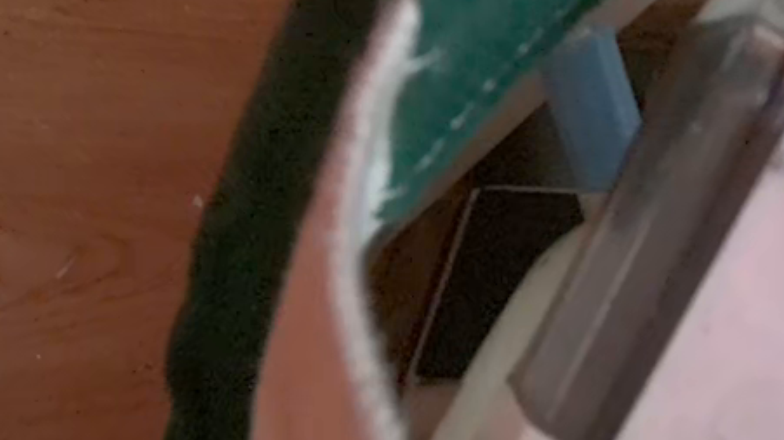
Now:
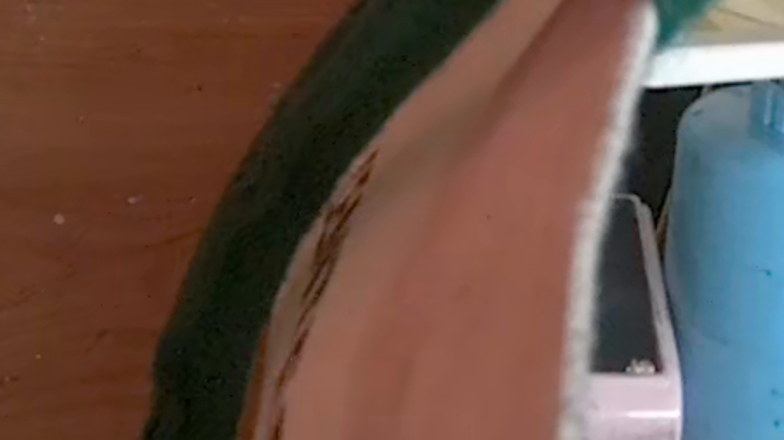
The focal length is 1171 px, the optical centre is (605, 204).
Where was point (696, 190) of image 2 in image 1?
moved
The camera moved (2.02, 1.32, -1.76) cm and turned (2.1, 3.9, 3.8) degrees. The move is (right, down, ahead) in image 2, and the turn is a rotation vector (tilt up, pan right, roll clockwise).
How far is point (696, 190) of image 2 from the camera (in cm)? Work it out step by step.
Same point in image 1: it moved, so can't triangulate
Depth by eye ≈ 17.8 cm
